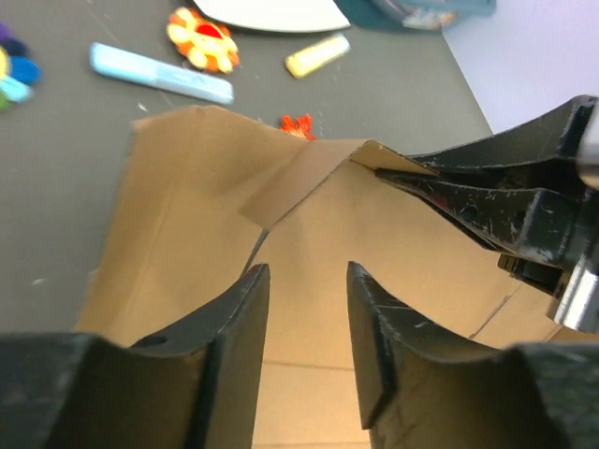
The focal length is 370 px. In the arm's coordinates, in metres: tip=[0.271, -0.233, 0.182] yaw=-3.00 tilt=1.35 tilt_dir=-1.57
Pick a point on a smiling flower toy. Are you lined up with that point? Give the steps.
Smiling flower toy: pixel (204, 42)
Going straight down, the gripper lands at: (193, 327)
Gap right in the picture ≈ -0.035 m, after correcting for the viewing angle (in raw pixels, the point is right of the landing spot)
Gap up in the picture ≈ 0.251 m
Picture right, in the arm's axes = (cos(yaw), sin(yaw)) = (cos(-3.00), sin(-3.00)) = (-0.990, -0.141)
Picture up, in the arm's axes = (-sin(yaw), cos(yaw)) = (0.141, -0.990)
Move = gap right * picture right + gap up * picture up = -0.035 * (-0.990, -0.141) + 0.251 * (0.141, -0.990) = (0.070, -0.244) m
Goal = tip + move = (0.271, -0.233) + (0.070, -0.244) = (0.341, -0.477) m
Distance to move = sqrt(0.070^2 + (-0.244)^2) = 0.254 m
Lined up (within 0.02 m)? 0.254 >= 0.02, so no
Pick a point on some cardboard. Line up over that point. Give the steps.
Cardboard: pixel (212, 178)
Going straight down, the gripper lands at: (193, 327)
Gap right in the picture ≈ -0.031 m, after correcting for the viewing angle (in raw pixels, the point is right of the landing spot)
Gap up in the picture ≈ 0.060 m
Picture right, in the arm's axes = (cos(yaw), sin(yaw)) = (cos(-3.00), sin(-3.00)) = (-0.990, -0.141)
Picture up, in the arm's axes = (-sin(yaw), cos(yaw)) = (0.141, -0.990)
Move = gap right * picture right + gap up * picture up = -0.031 * (-0.990, -0.141) + 0.060 * (0.141, -0.990) = (0.039, -0.055) m
Goal = tip + move = (0.271, -0.233) + (0.039, -0.055) = (0.310, -0.288) m
Distance to move = sqrt(0.039^2 + (-0.055)^2) = 0.067 m
Already lined up (within 0.02 m)? 0.067 >= 0.02, so no
